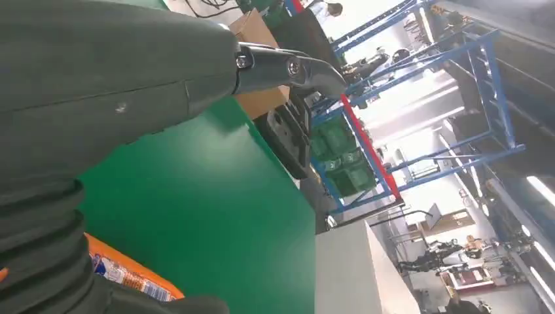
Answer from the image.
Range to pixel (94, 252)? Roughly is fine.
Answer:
24 centimeters.
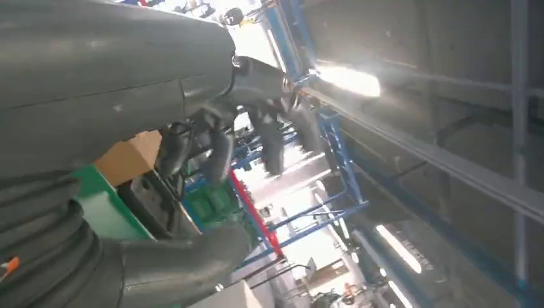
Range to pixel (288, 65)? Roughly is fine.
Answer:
455 centimeters.
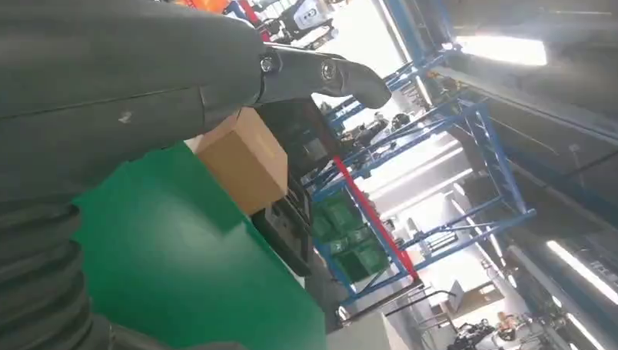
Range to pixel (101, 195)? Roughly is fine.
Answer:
43 centimeters.
